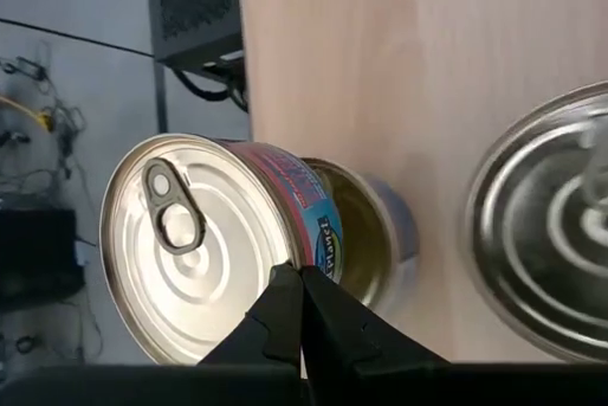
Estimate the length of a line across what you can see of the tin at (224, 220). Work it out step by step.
Physical size ≈ 8.8 cm
Endpoints: (108, 288), (310, 170)
Apparent size = √((310 - 108)² + (288 - 170)²) = 234 px
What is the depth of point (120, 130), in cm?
179.7
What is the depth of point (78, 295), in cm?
209.0
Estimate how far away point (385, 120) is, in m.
0.188
